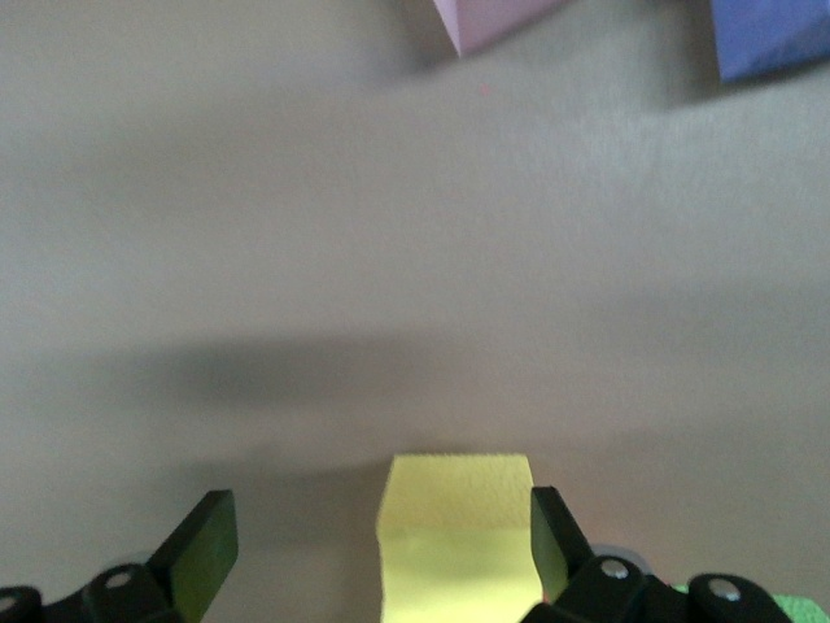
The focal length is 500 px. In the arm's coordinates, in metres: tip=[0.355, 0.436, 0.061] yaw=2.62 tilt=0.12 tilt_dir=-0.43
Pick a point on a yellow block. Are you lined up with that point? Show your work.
Yellow block: pixel (455, 539)
Where the gripper would land: (409, 426)
Gap right in the picture ~ 0.023 m
Gap up in the picture ~ -0.018 m
Picture right, in the arm's axes = (cos(yaw), sin(yaw)) = (cos(2.62), sin(2.62)) = (-0.867, 0.498)
Picture up, in the arm's axes = (-sin(yaw), cos(yaw)) = (-0.498, -0.867)
Move = gap right * picture right + gap up * picture up = 0.023 * (-0.867, 0.498) + (-0.018) * (-0.498, -0.867) = (-0.011, 0.027) m
Goal = tip + move = (0.355, 0.436) + (-0.011, 0.027) = (0.344, 0.463) m
Distance to move = sqrt((-0.011)**2 + 0.027**2) = 0.029 m
Lined up (within 0.02 m)? 0.029 >= 0.02, so no
